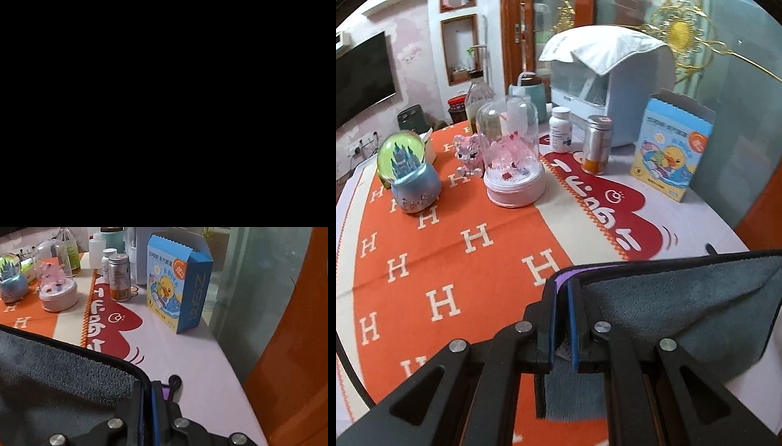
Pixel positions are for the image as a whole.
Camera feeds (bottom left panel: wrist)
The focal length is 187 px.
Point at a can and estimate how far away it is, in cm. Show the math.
Location: (120, 276)
Edges: (108, 278), (130, 277)
Size in pixels = sqrt((130 - 108)**2 + (278 - 277)**2) = 22 px
Physical size ~ 5.4 cm
Distance = focal length * physical size / size in pixels = 187 * 5.4 / 22 = 45.9 cm
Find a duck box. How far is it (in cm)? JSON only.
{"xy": [178, 286], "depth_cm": 32.0}
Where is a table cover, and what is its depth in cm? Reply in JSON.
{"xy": [195, 353], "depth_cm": 34.2}
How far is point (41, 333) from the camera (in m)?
0.37
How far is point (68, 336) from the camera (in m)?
0.37
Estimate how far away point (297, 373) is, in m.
0.18
